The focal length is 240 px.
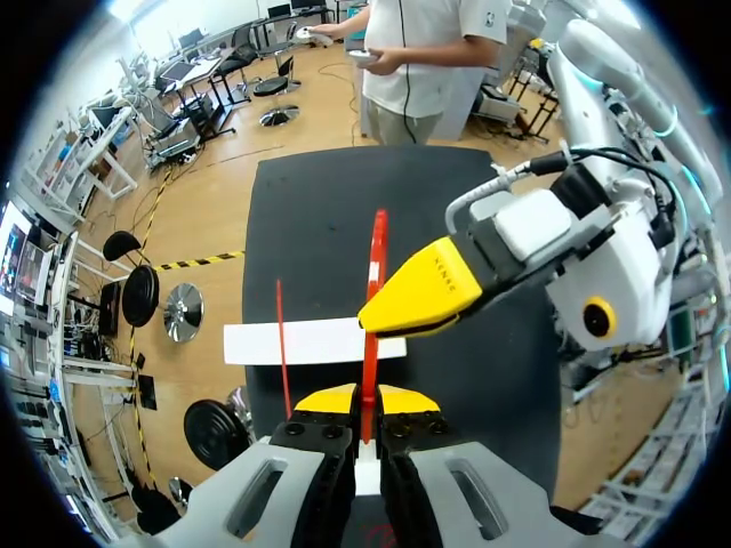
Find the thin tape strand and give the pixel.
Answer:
(377, 246)

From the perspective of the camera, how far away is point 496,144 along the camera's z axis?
173.6cm

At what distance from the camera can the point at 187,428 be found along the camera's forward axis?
0.629m

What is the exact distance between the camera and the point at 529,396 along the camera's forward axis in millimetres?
407

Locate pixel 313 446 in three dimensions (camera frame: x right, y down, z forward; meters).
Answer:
(-0.016, 0.046, 0.055)

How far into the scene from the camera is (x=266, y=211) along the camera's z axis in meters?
0.514

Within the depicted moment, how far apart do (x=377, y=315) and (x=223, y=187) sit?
1.908m

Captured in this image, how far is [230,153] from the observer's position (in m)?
1.591

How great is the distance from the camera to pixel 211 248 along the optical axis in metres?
1.323

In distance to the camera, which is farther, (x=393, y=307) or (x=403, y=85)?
(x=403, y=85)

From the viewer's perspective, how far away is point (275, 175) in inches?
21.61

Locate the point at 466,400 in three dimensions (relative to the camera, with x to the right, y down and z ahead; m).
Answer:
(0.186, 0.231, 0.408)

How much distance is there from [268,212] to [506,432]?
726 mm

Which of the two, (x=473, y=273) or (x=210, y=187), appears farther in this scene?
(x=210, y=187)

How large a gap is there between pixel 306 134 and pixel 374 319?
6.694ft

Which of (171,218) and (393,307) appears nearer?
(393,307)

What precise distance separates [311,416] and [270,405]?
406 mm

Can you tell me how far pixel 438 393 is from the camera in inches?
16.24
